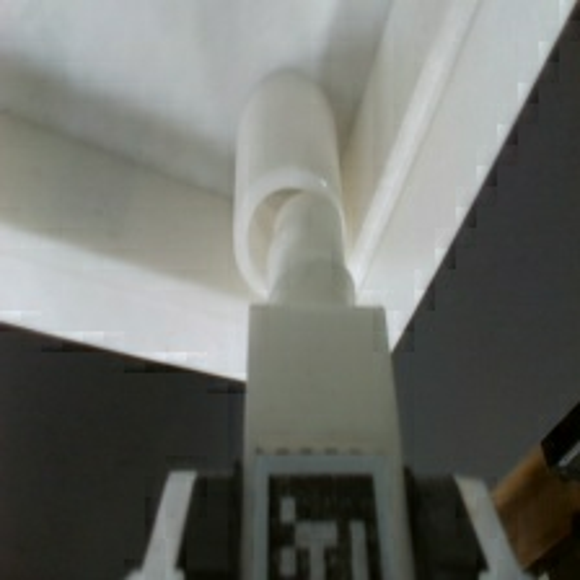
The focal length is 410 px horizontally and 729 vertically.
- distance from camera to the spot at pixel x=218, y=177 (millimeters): 135
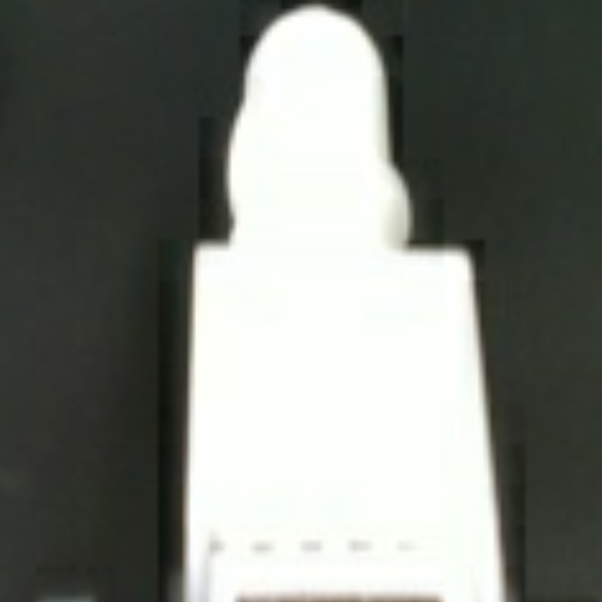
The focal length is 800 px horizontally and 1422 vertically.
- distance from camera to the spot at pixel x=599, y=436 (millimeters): 133
